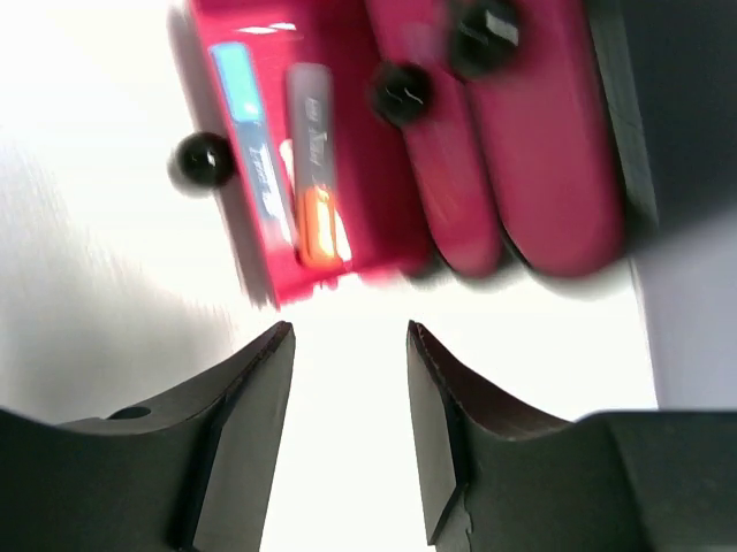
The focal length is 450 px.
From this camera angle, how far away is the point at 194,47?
0.840ft

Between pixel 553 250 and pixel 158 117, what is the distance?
218 mm

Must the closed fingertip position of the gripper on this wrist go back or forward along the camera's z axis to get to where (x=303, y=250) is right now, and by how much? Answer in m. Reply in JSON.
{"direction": "forward", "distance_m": 0.116}

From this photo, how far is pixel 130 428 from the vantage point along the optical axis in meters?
0.06

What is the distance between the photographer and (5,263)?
8.76 inches

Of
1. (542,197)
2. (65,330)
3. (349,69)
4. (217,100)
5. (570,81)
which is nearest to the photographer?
(570,81)

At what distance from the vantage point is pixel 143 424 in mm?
66

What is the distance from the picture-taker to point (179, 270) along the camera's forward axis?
0.26 metres

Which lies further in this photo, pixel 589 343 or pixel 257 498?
pixel 589 343

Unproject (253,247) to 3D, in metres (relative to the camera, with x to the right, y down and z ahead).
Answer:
(-0.069, -0.021, 0.272)

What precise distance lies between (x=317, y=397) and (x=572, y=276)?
7.13 inches

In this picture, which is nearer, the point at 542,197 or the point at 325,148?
the point at 542,197

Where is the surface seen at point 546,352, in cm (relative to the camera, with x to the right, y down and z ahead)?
(14.6, 5.7, 37.0)

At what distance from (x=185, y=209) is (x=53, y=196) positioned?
0.210 ft

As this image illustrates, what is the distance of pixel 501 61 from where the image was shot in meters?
0.15

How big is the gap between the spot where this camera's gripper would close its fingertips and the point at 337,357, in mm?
150

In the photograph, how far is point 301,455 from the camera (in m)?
0.29

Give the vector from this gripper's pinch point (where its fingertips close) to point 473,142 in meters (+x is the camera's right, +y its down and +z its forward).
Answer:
(0.050, -0.075, 0.038)

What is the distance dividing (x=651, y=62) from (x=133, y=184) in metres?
0.24

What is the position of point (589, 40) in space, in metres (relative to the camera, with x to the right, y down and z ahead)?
(0.066, -0.073, 0.134)

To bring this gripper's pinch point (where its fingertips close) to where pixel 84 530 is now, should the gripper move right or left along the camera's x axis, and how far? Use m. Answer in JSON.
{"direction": "left", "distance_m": 0.023}

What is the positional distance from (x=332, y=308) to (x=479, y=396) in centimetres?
21.2

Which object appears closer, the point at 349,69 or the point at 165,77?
the point at 165,77

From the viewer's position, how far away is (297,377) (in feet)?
0.94

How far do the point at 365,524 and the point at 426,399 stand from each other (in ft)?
0.81

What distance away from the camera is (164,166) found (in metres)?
0.25

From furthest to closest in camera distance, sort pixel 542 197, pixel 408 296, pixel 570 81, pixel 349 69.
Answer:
pixel 408 296, pixel 349 69, pixel 542 197, pixel 570 81
